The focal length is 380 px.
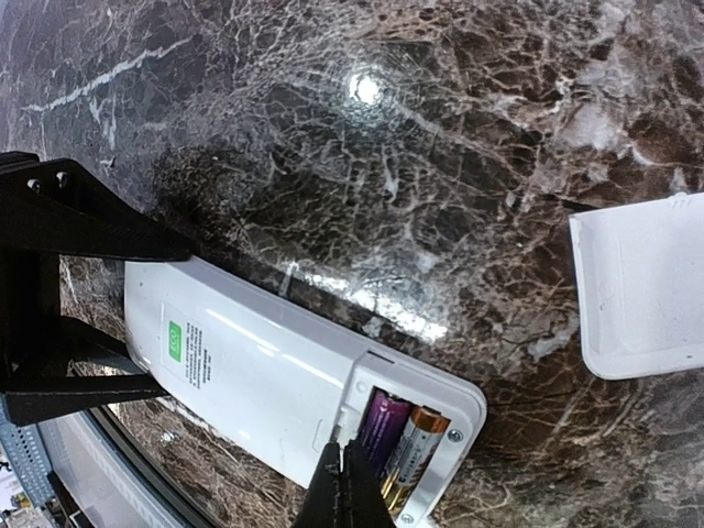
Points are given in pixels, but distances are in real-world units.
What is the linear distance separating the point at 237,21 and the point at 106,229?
0.269 ft

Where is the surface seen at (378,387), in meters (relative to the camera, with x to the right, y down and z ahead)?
(0.009, 0.030, 0.090)

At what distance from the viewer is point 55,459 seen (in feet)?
1.539

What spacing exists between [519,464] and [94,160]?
0.232m

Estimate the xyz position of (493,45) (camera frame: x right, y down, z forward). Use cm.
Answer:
(3.5, -5.1, 7.3)

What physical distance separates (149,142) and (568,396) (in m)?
0.174

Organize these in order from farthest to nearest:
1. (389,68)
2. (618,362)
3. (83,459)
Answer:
1. (83,459)
2. (389,68)
3. (618,362)

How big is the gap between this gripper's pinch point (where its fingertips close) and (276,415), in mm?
24

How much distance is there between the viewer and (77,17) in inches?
6.59

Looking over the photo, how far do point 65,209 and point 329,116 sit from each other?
0.285 ft

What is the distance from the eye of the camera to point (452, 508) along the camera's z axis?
0.337 ft

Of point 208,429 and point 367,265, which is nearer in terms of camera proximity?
point 367,265

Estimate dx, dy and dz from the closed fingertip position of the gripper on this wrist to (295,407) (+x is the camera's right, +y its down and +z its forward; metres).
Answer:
(-0.013, -0.012, 0.008)

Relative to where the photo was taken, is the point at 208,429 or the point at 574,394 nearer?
the point at 574,394

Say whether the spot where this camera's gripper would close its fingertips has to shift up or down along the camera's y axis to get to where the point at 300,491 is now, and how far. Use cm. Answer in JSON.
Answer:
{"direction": "down", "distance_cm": 4.2}

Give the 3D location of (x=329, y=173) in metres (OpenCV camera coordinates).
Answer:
(-0.003, -0.025, 0.101)

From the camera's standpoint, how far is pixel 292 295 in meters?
0.116

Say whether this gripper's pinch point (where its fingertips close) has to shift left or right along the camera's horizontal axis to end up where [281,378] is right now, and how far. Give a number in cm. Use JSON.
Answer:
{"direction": "left", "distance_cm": 1.7}

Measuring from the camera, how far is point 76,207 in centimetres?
12.8

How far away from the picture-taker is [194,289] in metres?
0.114

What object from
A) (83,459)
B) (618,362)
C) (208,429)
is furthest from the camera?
(83,459)

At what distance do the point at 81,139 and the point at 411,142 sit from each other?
0.638ft

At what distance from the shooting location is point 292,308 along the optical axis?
0.354ft

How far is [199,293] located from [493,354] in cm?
8.8

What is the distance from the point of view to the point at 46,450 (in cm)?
50.5

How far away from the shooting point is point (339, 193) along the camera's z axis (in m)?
0.101

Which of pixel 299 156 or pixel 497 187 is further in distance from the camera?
pixel 299 156
